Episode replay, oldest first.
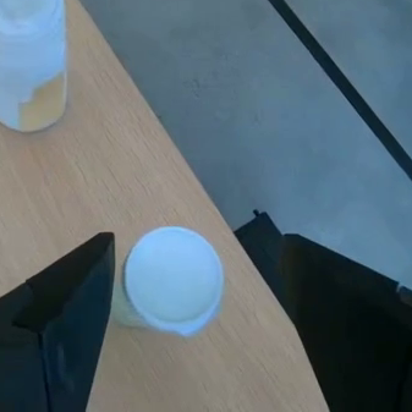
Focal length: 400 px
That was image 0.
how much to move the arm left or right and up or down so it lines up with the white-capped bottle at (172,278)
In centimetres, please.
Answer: left: 0.8 cm / down: 0.0 cm
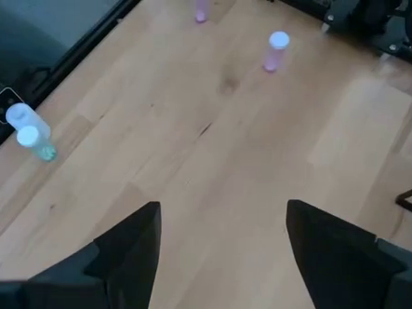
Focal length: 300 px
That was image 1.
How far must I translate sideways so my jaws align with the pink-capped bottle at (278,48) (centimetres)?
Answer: right: 10.0 cm
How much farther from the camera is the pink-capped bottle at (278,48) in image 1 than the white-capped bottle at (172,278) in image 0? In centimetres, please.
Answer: 32.6 cm
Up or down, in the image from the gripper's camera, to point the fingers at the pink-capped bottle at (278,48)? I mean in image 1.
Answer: up
